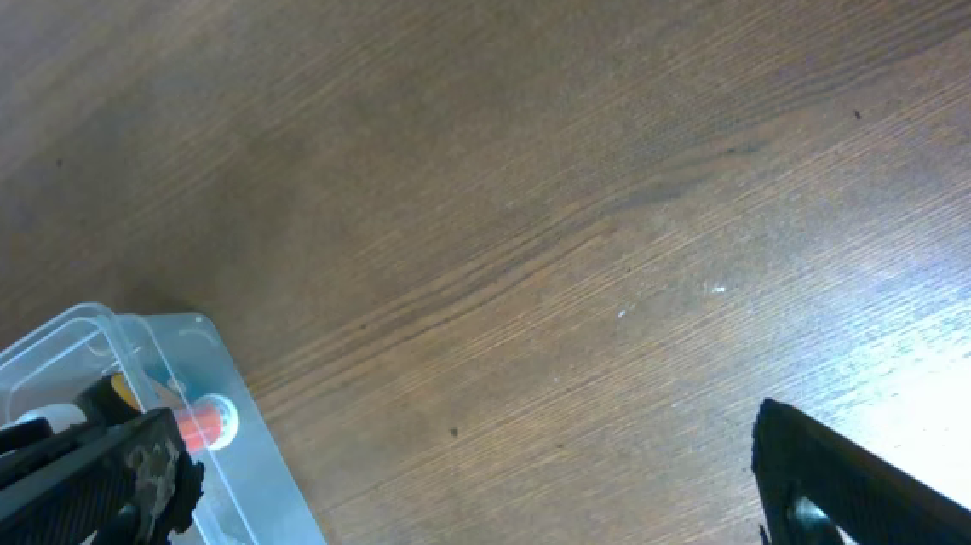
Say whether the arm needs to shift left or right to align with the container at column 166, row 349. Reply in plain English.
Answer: Measured against the claw, the container at column 166, row 349 lies left.
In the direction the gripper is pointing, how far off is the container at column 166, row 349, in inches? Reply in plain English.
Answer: The along-axis distance from the fingertips to the container at column 166, row 349 works out to 7.7in.
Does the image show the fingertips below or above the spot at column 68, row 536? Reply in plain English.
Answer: The fingertips appear above the spot at column 68, row 536 in the image.
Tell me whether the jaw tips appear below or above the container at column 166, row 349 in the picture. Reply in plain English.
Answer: The jaw tips appear below the container at column 166, row 349 in the picture.
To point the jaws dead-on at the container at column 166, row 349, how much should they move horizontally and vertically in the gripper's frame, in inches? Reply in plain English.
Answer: To line the gripper up with the container at column 166, row 349 in its own frame, it should move 6.6in left and 4.9in down.
